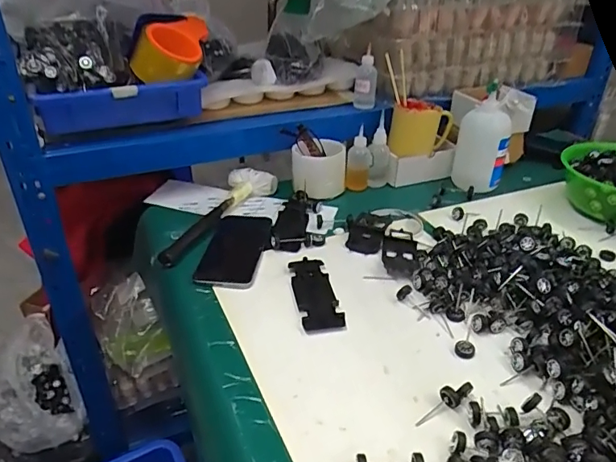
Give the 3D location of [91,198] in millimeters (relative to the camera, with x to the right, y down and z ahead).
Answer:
(-345, -52, 782)

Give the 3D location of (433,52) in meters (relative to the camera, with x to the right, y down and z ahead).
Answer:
(0.228, -0.323, 0.889)

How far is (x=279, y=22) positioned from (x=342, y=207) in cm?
36.9

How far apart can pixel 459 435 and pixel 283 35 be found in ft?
2.45

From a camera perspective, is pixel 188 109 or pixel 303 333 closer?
pixel 303 333

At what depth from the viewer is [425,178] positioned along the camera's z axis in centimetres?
85.4

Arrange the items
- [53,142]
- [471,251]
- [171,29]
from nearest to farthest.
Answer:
1. [471,251]
2. [53,142]
3. [171,29]

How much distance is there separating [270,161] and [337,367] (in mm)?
840

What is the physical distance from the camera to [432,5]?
0.85 metres

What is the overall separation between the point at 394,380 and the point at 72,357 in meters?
0.70

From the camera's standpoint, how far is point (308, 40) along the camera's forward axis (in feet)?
2.79

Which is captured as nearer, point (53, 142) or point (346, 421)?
point (346, 421)

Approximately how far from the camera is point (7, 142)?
64.8cm

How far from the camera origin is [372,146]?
32.22 inches

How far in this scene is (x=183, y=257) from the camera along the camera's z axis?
0.65m

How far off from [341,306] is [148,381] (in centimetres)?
56.6

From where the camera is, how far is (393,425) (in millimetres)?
435

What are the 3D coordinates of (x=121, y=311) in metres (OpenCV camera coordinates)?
(-0.320, 0.138, 0.844)

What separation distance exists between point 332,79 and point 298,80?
0.07 meters

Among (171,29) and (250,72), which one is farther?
(250,72)

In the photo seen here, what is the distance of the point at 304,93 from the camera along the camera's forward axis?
35.00 inches

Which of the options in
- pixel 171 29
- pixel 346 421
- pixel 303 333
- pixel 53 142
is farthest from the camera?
pixel 171 29

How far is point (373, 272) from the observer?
632 mm
